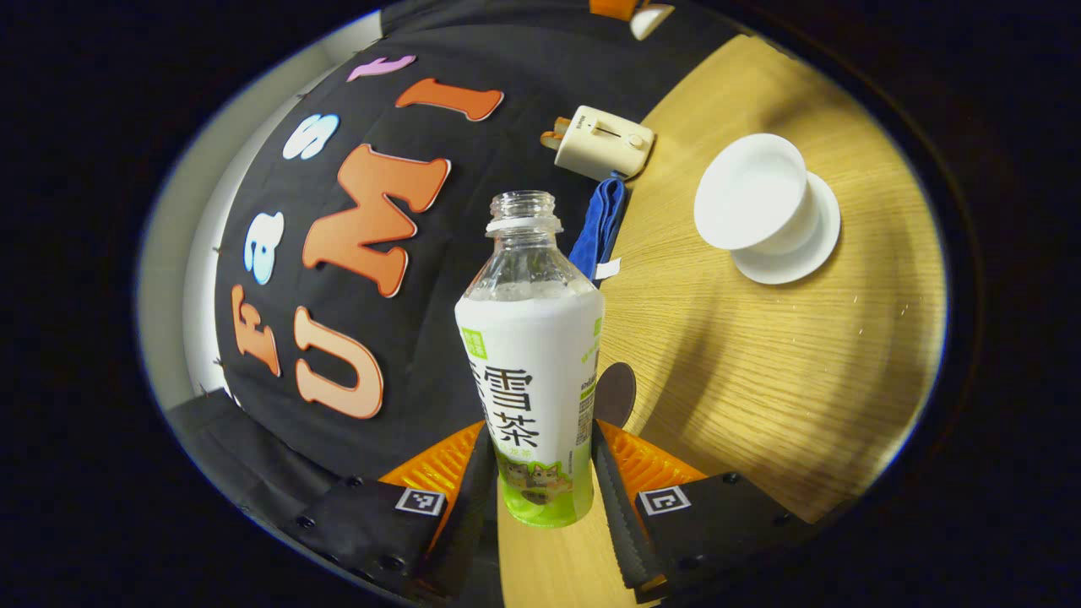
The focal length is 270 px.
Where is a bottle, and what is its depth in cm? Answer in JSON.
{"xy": [533, 371], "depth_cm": 8.5}
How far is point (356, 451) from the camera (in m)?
0.526
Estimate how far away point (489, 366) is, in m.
0.089
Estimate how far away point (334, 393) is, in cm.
52.0
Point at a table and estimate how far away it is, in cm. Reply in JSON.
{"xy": [761, 371], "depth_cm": 10.2}
